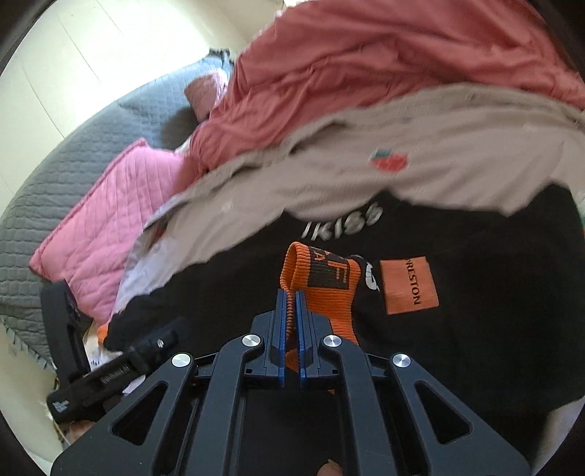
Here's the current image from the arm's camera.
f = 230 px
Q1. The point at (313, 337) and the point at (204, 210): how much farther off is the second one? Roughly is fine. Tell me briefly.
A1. Looks like 41 cm.

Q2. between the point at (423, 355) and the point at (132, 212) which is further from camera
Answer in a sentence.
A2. The point at (132, 212) is further away.

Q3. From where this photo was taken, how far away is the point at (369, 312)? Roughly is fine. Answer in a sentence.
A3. It's roughly 17 cm from the lens.

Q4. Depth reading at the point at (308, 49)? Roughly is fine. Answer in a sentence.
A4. Its depth is about 35 cm.

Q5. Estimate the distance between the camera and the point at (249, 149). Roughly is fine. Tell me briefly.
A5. Approximately 49 cm.

